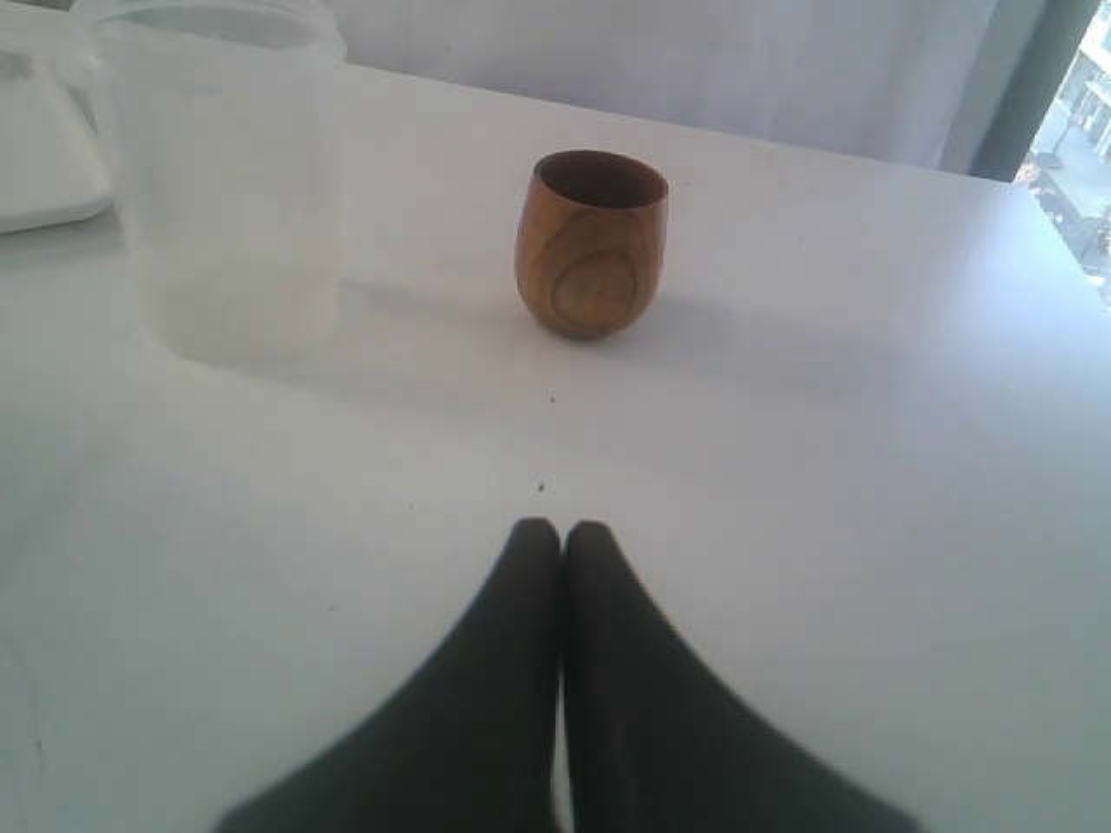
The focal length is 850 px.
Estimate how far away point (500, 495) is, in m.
0.34
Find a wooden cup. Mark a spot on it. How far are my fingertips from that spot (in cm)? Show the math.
Where the fingertips would meet: at (564, 617), depth ≈ 12.0 cm
Wooden cup: at (592, 243), depth ≈ 38.8 cm
Forward = object depth − fingertip depth = 38.8 − 12.0 = 26.8 cm
Right of the fingertips ≈ 1.6 cm
Down from the fingertips ≈ -9.4 cm
Straight-line distance = √(forward² + right² + down²) = √(26.8² + 1.6² + (-9.4)²) = 28.4 cm
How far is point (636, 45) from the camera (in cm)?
71.6
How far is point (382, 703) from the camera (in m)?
0.26
